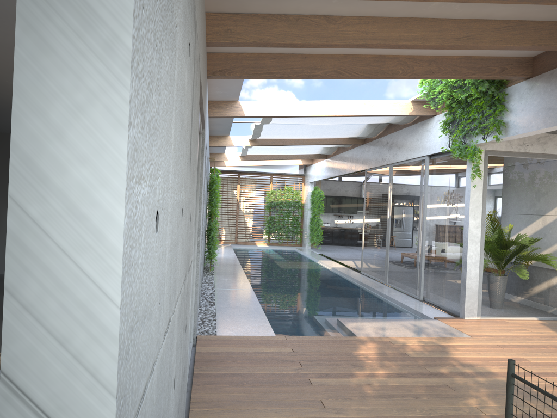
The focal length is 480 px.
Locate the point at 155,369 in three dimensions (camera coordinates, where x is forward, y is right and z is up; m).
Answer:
(1.07, -0.27, -0.36)

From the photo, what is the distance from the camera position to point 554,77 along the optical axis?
573 centimetres

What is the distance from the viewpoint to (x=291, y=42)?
455 centimetres

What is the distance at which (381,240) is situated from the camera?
1130cm

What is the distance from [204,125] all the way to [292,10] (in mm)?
1568

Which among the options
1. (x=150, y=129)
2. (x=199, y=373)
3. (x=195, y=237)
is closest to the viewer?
(x=150, y=129)

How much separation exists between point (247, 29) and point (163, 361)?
12.5 ft

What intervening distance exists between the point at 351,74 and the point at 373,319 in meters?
3.61

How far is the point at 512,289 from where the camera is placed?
767cm

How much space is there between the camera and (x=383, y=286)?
422 inches

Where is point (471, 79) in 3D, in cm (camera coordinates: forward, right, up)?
(619, 248, 167)

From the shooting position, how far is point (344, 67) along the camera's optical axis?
5.83m

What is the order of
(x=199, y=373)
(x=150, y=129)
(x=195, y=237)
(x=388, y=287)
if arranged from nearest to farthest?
(x=150, y=129) → (x=199, y=373) → (x=195, y=237) → (x=388, y=287)

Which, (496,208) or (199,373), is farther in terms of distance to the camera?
(496,208)

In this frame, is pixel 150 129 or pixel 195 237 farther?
pixel 195 237

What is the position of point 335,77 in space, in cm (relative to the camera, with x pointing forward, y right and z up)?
(585, 69, 160)

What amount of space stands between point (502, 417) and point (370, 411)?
1.06 metres

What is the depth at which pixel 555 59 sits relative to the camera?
18.9 feet

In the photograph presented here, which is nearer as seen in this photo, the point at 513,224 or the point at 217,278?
the point at 513,224

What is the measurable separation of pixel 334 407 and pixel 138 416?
11.1 feet

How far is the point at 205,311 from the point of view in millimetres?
7286

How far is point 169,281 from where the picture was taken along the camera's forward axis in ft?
4.53

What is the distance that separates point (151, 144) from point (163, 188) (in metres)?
0.25
